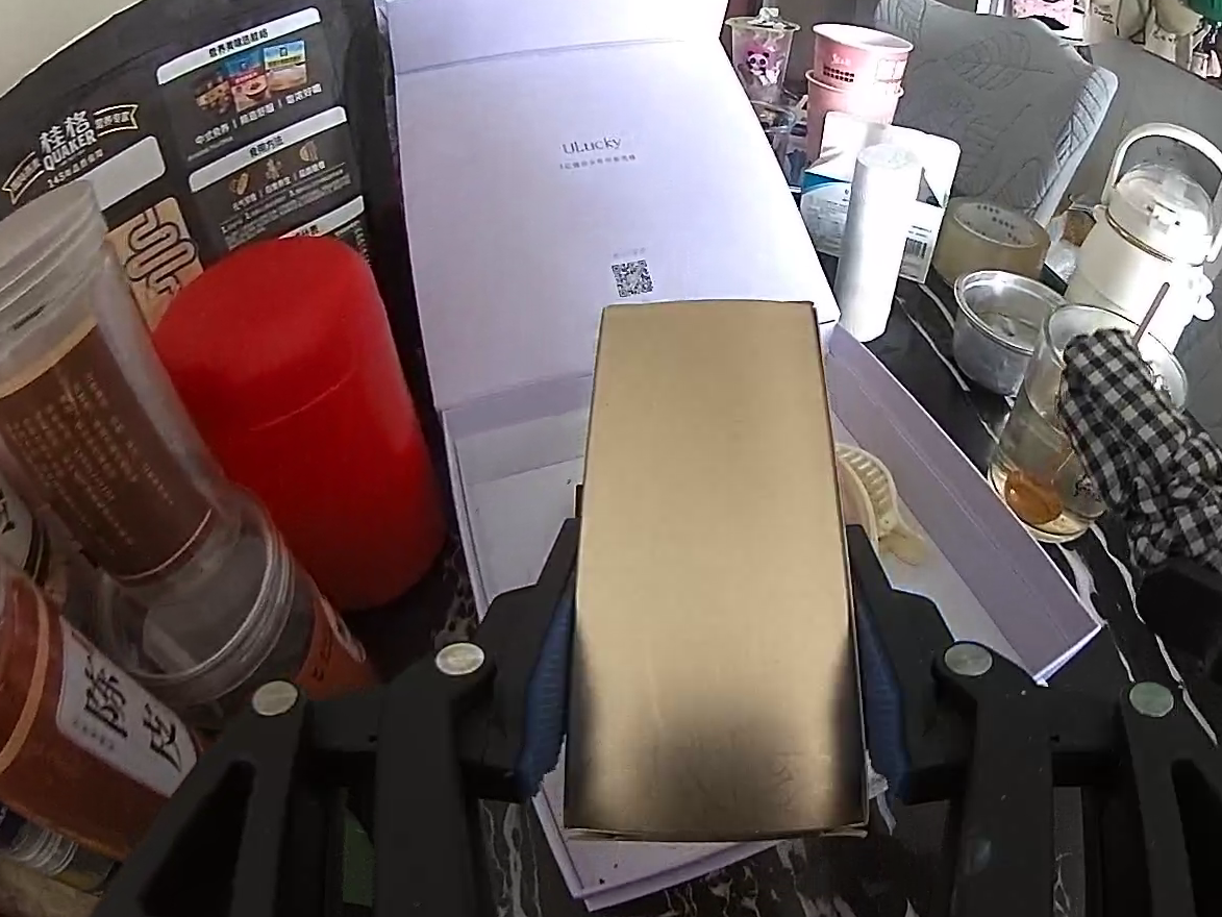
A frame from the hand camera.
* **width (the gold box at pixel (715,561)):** 4cm
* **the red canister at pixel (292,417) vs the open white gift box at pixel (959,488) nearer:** The red canister
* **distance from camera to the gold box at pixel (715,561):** 10cm
